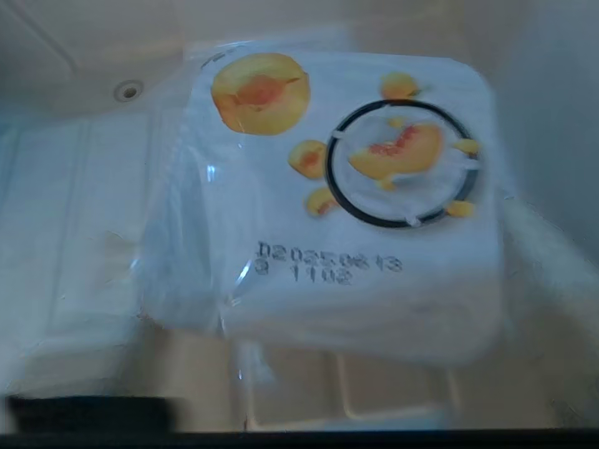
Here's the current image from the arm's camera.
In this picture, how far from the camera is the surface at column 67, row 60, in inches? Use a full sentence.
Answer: The surface at column 67, row 60 is at a depth of 7.1 inches.
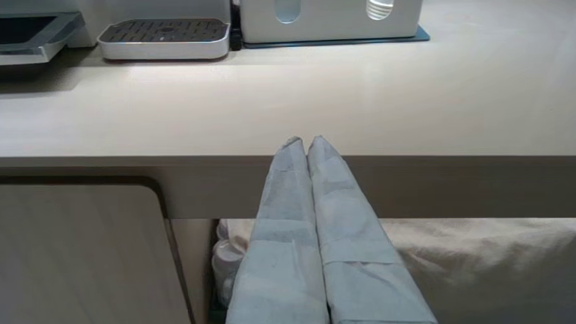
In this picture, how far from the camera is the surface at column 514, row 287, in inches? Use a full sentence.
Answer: The surface at column 514, row 287 is at a depth of 29.6 inches.
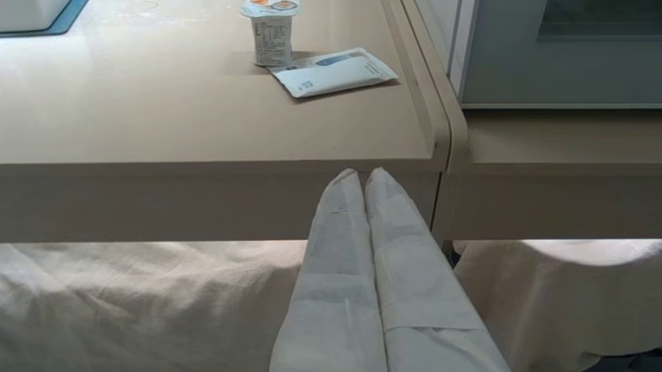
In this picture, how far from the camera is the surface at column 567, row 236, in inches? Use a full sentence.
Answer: The surface at column 567, row 236 is at a depth of 21.3 inches.
